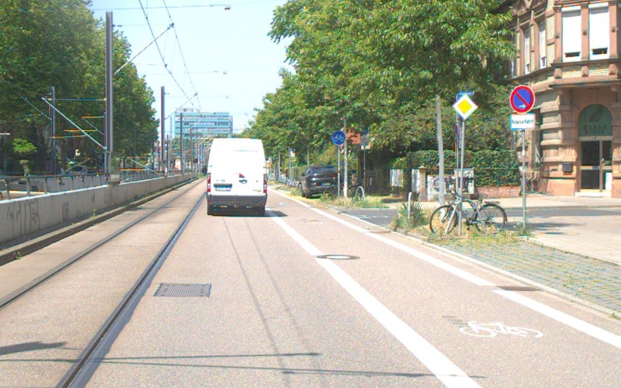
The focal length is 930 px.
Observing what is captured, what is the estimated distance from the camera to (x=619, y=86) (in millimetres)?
38707

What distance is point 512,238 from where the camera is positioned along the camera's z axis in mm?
19863

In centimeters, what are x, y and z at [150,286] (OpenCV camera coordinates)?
(-212, 117, 1217)

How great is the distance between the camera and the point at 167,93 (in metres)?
66.6

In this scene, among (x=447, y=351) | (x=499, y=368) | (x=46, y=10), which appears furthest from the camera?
(x=46, y=10)

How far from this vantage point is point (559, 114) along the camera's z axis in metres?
40.7

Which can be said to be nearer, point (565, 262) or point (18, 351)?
point (18, 351)

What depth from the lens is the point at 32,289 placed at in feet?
38.7

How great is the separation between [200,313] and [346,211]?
25.1 meters

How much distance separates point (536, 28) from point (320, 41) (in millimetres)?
10544

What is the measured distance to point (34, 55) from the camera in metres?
77.4

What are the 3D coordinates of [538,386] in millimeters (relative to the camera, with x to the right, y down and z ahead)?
(1658, 1340, 6936)

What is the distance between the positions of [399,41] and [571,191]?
21.3 m

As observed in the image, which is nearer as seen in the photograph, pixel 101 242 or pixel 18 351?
pixel 18 351

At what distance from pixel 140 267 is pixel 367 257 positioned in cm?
436

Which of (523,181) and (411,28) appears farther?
(523,181)

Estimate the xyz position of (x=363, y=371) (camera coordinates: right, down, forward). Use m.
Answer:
(0.40, 1.31, 7.28)

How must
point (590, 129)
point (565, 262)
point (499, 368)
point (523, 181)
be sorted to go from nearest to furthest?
1. point (499, 368)
2. point (565, 262)
3. point (590, 129)
4. point (523, 181)

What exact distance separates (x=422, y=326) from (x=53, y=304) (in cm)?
415

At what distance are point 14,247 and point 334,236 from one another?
805 centimetres

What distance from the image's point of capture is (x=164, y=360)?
296 inches

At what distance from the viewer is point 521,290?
12427mm

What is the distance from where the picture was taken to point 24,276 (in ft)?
43.2
